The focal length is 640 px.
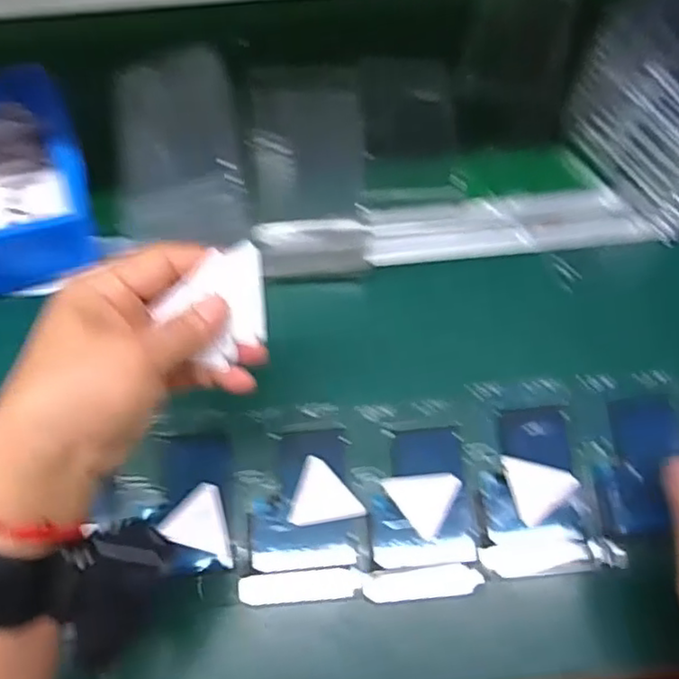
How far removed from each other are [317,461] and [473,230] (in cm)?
21.3

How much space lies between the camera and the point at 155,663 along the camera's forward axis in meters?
0.360

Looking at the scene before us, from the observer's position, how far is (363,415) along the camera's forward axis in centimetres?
42.2

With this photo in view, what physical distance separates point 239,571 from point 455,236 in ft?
0.937

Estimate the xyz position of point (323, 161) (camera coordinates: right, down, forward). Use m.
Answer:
(-0.011, -0.120, 0.484)

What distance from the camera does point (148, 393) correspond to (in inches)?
11.13

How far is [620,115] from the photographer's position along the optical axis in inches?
18.99

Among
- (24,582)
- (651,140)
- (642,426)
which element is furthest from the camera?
(651,140)

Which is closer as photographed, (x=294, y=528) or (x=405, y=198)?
(x=294, y=528)

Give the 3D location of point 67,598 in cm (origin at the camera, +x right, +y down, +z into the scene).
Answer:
(-12.3, 11.7, 27.5)

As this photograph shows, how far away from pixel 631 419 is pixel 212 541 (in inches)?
11.26

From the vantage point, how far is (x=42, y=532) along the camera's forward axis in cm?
26.4

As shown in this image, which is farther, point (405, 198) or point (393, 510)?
point (405, 198)

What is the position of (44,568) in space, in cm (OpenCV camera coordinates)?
(-12.8, 10.0, 26.8)

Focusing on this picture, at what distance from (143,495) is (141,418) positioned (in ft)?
0.477

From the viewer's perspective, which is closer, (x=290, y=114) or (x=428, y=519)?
(x=428, y=519)

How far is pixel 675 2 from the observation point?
0.454 meters

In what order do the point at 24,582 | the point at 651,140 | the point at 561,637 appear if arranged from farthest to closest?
the point at 651,140 > the point at 561,637 > the point at 24,582

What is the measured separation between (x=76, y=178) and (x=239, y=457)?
8.16 inches

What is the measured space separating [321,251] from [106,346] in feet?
0.664

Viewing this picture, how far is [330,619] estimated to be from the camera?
39.0 centimetres

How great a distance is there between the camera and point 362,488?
40.2cm

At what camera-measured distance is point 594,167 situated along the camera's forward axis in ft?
1.666
